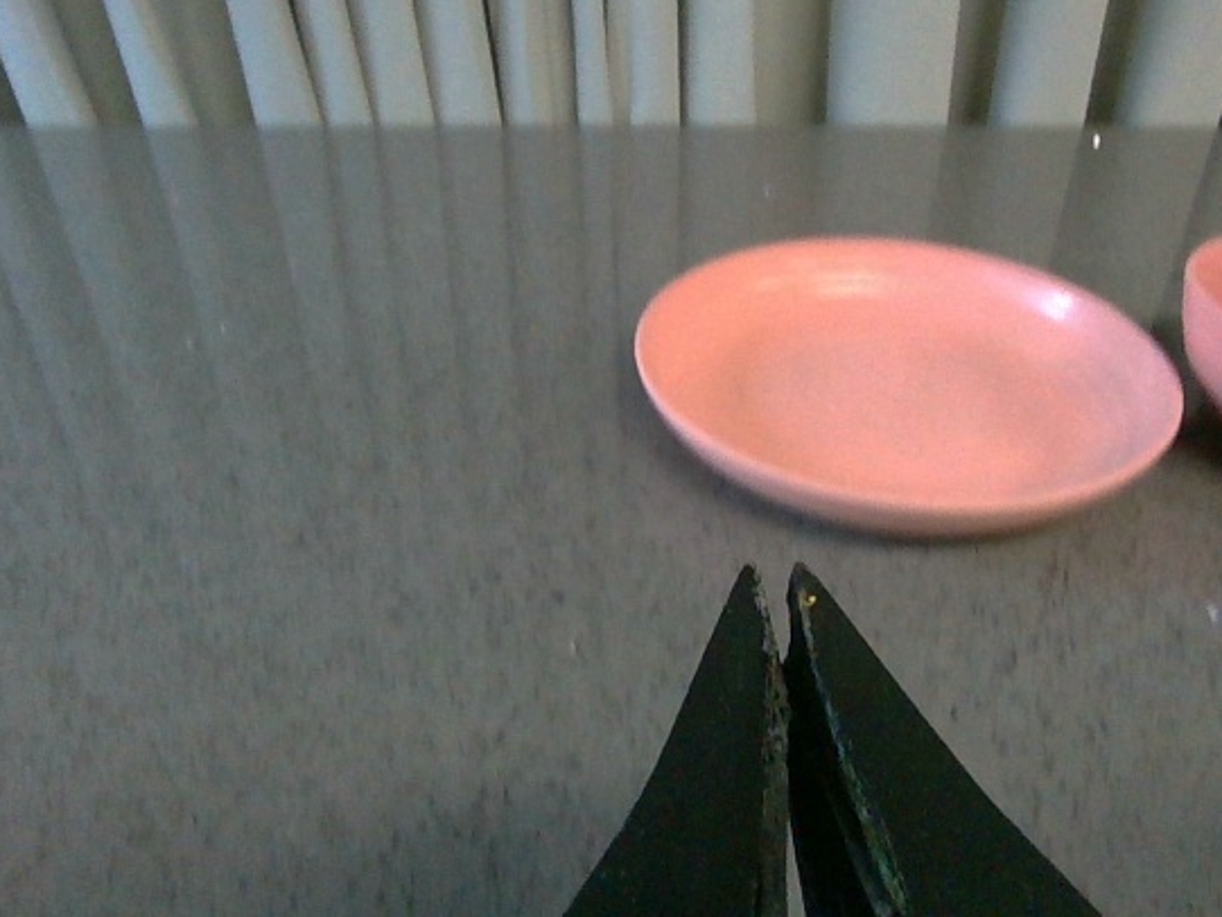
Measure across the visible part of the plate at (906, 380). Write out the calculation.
True size ~ 18.3 cm
Edge pixels: (635, 359), (1181, 414)
Size in the image = sqrt((1181 - 635)**2 + (414 - 359)**2) = 549 px
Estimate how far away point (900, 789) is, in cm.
6.7
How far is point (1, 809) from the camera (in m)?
0.205
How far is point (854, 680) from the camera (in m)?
0.079
